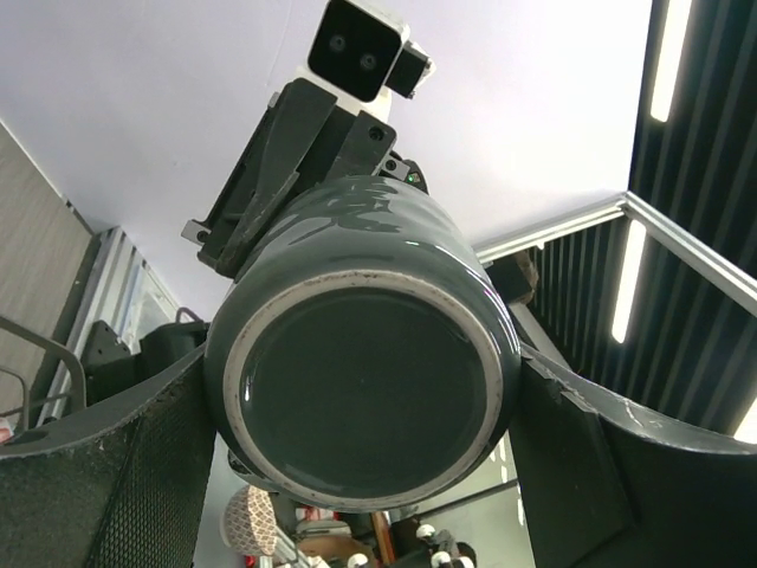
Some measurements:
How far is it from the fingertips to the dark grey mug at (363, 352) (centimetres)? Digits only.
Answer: 4.2
